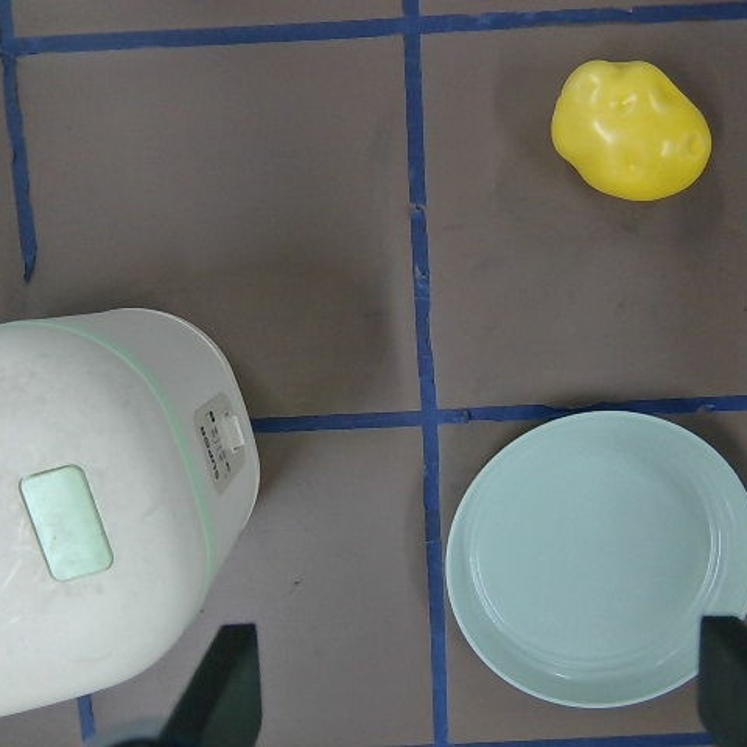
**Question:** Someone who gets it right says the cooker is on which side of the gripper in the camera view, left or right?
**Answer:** left

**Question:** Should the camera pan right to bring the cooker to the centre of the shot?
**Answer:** no

